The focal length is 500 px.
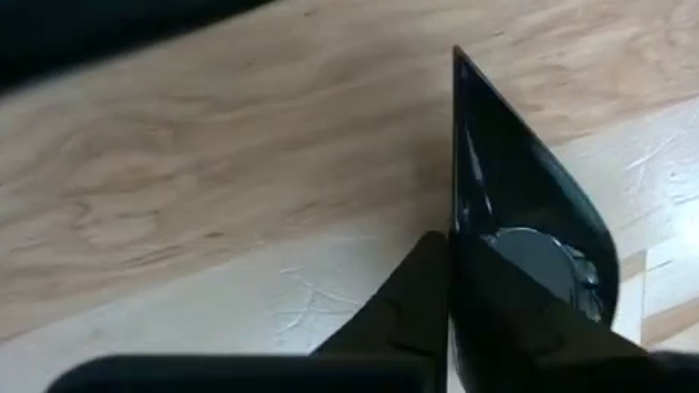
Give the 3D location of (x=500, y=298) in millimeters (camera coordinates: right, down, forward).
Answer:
(23, 15, 73)

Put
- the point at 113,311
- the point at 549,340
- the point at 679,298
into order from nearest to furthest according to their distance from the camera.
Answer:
1. the point at 549,340
2. the point at 113,311
3. the point at 679,298

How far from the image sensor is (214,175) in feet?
0.318

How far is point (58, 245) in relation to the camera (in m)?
0.095

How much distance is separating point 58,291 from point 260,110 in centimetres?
5.0

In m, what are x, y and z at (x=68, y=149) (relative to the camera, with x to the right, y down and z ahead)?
(-0.048, -0.008, 0.090)

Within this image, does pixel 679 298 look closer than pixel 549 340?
No

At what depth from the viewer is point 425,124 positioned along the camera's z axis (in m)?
0.105

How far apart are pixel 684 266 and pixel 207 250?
0.479ft

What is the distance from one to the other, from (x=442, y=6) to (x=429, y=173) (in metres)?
0.035

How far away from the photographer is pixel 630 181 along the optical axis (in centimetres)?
13.0

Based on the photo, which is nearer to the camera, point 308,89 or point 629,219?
point 308,89

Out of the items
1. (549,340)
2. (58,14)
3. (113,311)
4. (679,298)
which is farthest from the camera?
(679,298)

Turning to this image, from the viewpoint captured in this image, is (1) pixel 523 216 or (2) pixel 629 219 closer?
(1) pixel 523 216

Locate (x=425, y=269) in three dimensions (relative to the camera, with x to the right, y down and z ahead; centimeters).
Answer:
(1.3, 1.2, 8.4)

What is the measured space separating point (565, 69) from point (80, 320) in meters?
0.115

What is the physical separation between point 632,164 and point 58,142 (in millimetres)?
133

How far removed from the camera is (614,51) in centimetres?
11.2

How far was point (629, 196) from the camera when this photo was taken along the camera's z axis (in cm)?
13.2

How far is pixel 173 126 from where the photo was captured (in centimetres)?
9.2

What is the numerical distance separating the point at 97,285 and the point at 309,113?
0.051m

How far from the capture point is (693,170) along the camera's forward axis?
0.445ft

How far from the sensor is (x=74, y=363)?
0.339 feet
